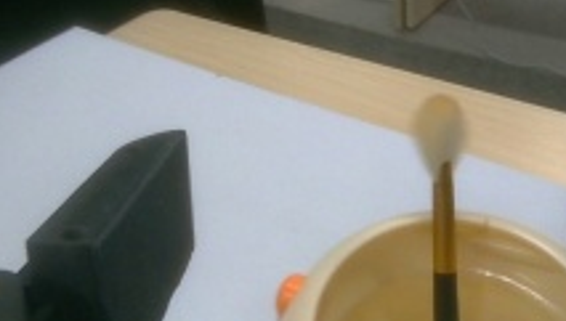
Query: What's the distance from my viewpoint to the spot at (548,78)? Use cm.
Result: 154.2
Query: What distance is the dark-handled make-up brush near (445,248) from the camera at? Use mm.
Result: 180
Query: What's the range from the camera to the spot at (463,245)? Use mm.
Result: 201
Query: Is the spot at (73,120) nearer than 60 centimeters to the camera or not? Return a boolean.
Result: True
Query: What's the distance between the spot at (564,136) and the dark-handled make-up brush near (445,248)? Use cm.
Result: 25.4
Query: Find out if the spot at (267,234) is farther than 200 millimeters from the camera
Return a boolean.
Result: True
